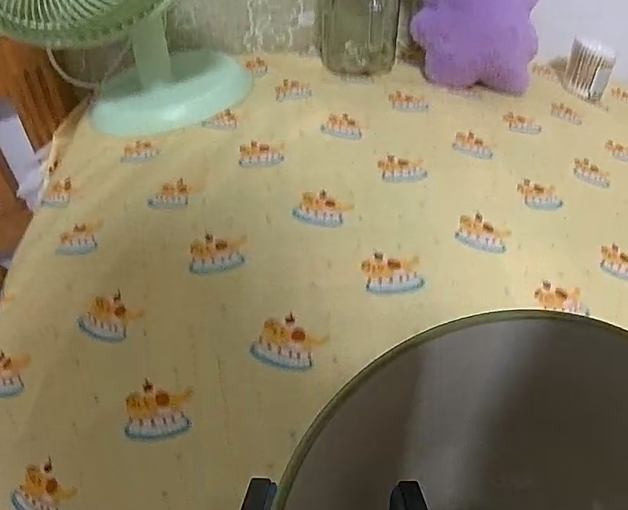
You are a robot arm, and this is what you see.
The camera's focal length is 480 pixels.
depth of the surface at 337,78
50.1cm
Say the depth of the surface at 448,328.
11.5cm
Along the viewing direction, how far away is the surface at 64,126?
53.1cm
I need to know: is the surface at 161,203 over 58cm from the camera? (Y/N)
N
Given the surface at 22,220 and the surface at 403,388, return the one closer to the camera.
the surface at 403,388
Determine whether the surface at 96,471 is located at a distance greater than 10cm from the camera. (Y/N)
Y
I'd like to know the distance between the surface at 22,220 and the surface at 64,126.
22.0cm
